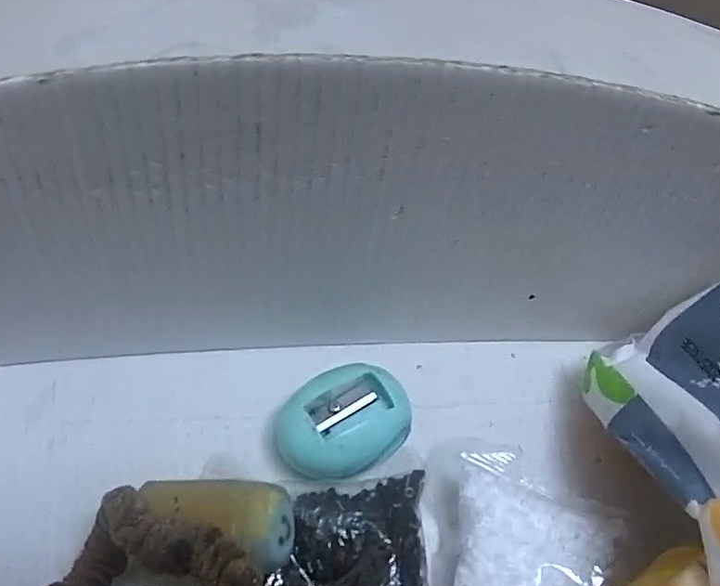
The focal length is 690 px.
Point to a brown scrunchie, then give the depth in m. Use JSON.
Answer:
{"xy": [189, 564], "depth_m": 0.125}

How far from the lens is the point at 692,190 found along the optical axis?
172 millimetres

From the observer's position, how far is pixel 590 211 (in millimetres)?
176

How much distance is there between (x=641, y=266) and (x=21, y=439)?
193 mm

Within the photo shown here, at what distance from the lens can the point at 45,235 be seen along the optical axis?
0.495 feet

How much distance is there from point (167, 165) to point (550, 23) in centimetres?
29.5

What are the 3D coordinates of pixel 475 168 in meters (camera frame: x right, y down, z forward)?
(0.028, -0.030, 0.161)

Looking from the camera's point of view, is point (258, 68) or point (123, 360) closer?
point (258, 68)

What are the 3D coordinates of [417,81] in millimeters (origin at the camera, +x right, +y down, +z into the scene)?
(13, -45, 139)

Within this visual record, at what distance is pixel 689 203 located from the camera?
0.18 metres

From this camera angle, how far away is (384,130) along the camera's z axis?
0.15 m

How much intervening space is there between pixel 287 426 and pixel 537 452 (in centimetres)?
8.0

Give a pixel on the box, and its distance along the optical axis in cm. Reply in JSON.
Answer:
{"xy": [338, 201], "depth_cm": 16.3}

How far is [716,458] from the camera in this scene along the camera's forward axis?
5.88 inches

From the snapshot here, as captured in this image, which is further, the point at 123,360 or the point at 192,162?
the point at 123,360

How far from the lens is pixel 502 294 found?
203 mm

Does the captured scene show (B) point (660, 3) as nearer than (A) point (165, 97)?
No

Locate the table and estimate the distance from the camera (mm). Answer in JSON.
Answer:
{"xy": [430, 6], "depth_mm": 346}

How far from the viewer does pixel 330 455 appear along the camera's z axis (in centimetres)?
17.5

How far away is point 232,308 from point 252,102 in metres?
0.07
